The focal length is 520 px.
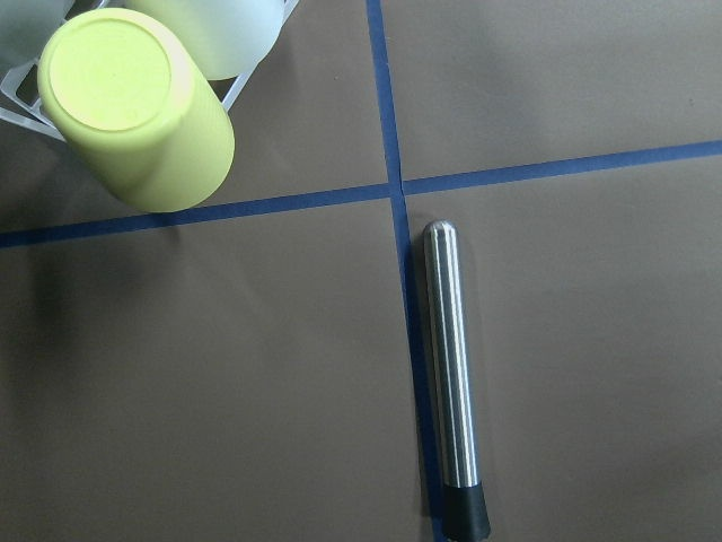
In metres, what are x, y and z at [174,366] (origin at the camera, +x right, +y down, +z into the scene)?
(-0.127, 0.062, 0.356)

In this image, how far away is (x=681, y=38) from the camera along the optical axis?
35.0cm

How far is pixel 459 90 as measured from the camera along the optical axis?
35.1cm

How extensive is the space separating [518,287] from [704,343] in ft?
0.44

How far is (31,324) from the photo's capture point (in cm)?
35.5

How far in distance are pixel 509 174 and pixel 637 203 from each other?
89mm

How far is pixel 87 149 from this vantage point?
203 millimetres

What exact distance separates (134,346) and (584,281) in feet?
1.01

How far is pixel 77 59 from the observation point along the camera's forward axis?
7.71 inches

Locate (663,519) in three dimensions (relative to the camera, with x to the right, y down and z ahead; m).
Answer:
(0.208, 0.169, 0.360)

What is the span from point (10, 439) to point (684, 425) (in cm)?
46.1

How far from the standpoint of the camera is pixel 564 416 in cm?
35.8

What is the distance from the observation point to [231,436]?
357 millimetres

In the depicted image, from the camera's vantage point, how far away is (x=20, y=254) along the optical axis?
1.161ft

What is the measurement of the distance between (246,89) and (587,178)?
236 millimetres

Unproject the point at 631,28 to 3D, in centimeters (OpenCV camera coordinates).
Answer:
(18.1, -16.4, 35.0)

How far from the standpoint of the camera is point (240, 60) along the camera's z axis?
0.27 m

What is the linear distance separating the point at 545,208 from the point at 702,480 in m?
0.22
